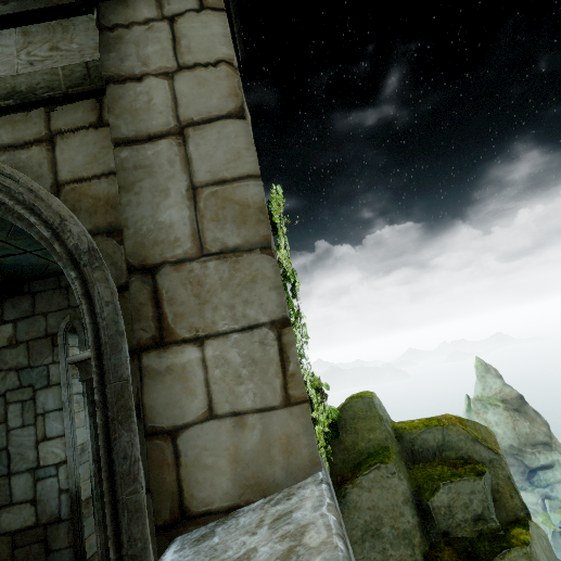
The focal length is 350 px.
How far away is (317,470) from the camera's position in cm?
143

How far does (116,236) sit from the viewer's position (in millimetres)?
2075

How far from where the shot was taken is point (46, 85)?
88.3 inches

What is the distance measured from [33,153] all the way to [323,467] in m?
2.46

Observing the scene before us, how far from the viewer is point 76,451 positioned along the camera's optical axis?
16.2 ft

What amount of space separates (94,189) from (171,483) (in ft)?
5.57

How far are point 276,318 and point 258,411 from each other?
15.9 inches

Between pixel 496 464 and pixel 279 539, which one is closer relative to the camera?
pixel 279 539

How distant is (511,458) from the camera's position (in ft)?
193

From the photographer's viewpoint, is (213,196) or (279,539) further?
(213,196)

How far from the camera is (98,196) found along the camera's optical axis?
214cm

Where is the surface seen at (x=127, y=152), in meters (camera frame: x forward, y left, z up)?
(1.77, 0.76, 0.64)

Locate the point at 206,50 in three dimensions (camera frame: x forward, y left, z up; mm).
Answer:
(1894, 392, 1227)

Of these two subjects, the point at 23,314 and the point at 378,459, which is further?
the point at 23,314

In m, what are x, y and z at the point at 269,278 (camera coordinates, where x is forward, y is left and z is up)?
(1.60, 0.05, 0.01)

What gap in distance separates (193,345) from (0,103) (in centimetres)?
204

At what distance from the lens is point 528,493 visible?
5472cm

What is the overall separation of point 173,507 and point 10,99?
252 centimetres

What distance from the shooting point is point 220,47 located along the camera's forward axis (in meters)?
1.89

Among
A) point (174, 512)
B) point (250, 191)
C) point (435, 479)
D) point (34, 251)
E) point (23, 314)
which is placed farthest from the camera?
point (23, 314)

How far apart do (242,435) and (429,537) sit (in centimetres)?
349

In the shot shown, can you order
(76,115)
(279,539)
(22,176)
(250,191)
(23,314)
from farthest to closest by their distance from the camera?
1. (23,314)
2. (76,115)
3. (22,176)
4. (250,191)
5. (279,539)

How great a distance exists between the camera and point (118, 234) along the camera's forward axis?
2.09 meters
